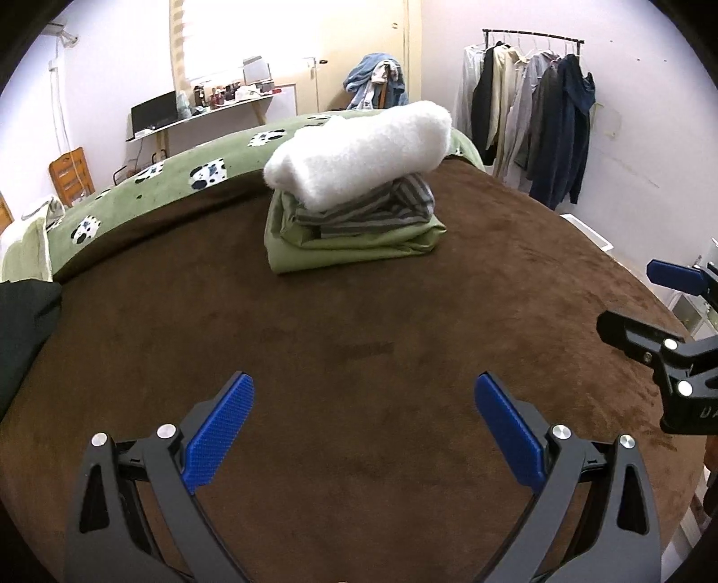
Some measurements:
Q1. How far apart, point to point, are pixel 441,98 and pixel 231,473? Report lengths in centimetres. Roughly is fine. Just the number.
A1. 236

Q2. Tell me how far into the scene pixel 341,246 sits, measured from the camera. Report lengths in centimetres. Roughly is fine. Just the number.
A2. 39

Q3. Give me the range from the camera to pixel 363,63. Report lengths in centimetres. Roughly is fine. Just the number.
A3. 135

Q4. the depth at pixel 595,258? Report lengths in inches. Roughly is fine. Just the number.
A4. 16

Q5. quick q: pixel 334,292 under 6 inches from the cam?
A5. no

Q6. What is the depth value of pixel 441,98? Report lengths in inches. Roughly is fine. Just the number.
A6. 66

